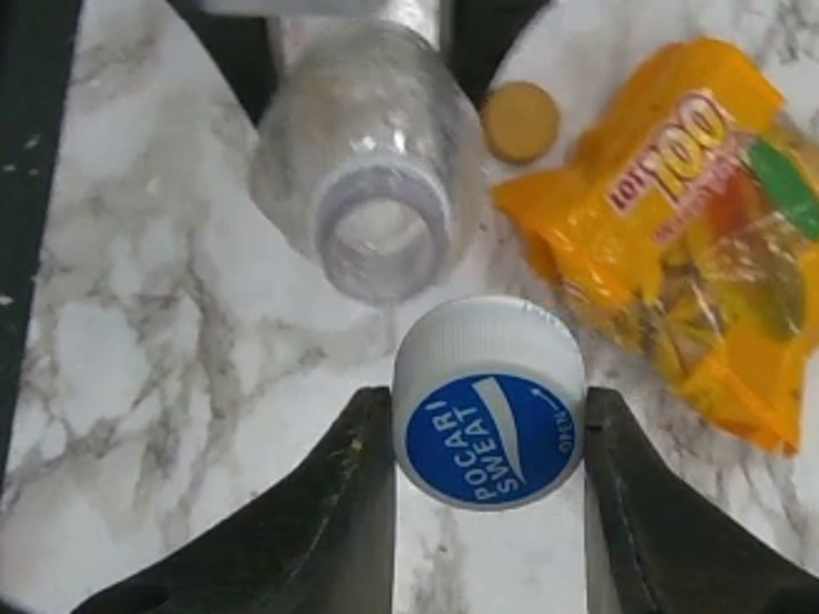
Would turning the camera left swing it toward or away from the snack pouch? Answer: away from
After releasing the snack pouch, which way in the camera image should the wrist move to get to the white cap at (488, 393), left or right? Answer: left
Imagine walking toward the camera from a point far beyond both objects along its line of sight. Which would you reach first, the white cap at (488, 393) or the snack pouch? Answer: the snack pouch
